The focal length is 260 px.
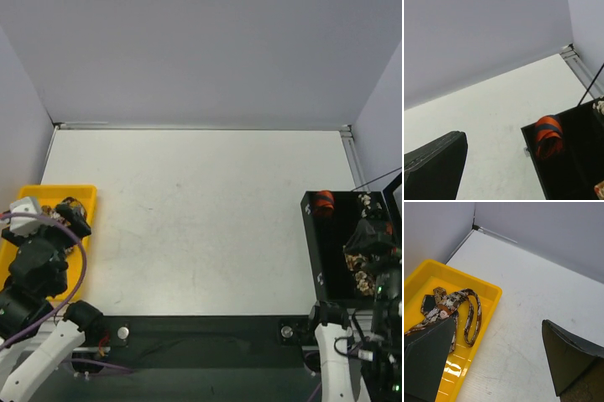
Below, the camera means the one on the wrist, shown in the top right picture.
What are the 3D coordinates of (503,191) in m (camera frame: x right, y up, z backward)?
(0.000, -0.195, -0.563)

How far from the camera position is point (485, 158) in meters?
0.641

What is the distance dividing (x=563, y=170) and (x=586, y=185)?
0.192 feet

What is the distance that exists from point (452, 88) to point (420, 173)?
806 millimetres

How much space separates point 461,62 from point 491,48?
10.3 cm

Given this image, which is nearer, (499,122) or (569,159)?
(569,159)

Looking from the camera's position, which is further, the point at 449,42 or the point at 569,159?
the point at 449,42

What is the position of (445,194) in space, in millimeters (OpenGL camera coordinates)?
(-25, -42, -120)

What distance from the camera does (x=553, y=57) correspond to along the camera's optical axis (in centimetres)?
85.0

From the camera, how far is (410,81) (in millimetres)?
848

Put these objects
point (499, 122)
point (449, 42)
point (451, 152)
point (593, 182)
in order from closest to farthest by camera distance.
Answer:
point (451, 152), point (593, 182), point (499, 122), point (449, 42)

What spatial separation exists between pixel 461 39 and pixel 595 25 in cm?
38.4

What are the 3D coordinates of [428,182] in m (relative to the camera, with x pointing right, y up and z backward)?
(-0.028, -0.031, -0.104)

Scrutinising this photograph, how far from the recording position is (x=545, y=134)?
0.524m

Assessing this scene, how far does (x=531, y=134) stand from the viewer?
556 mm

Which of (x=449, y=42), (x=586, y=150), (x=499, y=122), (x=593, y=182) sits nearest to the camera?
(x=593, y=182)

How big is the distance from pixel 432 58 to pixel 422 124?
0.642 feet

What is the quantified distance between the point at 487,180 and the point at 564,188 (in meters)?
0.182

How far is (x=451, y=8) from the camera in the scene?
0.724 m

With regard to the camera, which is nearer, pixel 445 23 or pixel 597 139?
pixel 597 139

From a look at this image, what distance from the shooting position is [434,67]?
829mm

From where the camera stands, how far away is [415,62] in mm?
808

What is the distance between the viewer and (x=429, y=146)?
11.8 centimetres
